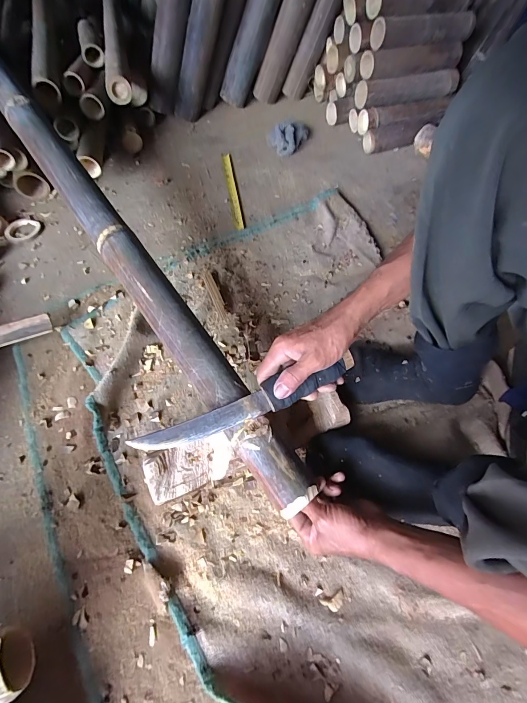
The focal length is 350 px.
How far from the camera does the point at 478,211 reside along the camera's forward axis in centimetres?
26.1

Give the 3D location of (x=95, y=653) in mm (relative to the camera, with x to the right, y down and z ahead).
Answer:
(-205, 368, 429)

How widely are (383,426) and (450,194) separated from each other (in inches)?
15.24

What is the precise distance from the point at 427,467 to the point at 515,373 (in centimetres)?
26.7

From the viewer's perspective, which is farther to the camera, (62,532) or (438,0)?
(438,0)

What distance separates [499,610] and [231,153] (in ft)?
3.358

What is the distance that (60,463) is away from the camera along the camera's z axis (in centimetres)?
54.6

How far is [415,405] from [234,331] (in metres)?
0.335

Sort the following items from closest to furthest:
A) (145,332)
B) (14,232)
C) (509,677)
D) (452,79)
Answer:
1. (509,677)
2. (145,332)
3. (14,232)
4. (452,79)

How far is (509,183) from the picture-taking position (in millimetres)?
236

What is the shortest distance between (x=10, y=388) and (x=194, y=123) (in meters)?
0.853

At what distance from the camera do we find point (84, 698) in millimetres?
413

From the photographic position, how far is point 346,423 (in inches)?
20.87

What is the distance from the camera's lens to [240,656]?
0.424 meters

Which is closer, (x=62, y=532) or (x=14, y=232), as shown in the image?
(x=62, y=532)

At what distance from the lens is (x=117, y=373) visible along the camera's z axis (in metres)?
0.587

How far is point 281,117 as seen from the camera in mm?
1031

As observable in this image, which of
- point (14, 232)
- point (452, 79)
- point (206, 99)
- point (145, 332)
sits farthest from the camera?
point (206, 99)

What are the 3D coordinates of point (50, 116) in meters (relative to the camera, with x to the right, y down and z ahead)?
(-0.472, -0.522, 0.782)

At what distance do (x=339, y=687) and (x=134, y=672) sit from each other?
242 millimetres

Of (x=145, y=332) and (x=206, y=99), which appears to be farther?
(x=206, y=99)

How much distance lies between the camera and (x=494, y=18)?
35.58 inches

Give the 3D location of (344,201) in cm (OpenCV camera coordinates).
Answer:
(18.8, -34.8, 81.7)
